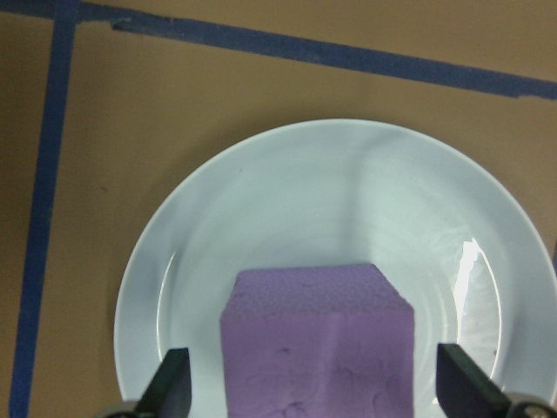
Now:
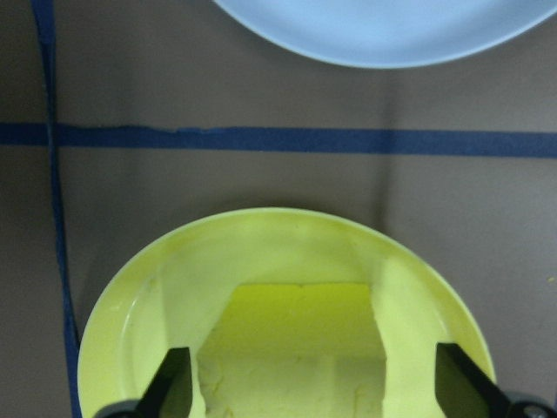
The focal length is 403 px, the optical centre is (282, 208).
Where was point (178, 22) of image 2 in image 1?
out of view
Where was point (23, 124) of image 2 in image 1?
out of view
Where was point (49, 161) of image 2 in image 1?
out of view
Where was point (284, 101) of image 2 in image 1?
out of view
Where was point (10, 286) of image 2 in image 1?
out of view
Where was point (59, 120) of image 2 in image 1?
out of view
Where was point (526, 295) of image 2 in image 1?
out of view
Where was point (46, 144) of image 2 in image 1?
out of view
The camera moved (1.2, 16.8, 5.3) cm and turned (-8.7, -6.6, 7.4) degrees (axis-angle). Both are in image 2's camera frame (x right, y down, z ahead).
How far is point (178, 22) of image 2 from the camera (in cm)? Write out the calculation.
Match in image 1: out of view, so can't triangulate
Depth ≈ 17.6 cm
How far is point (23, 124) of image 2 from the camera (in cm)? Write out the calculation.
Match in image 1: out of view, so can't triangulate
Depth ≈ 19.5 cm
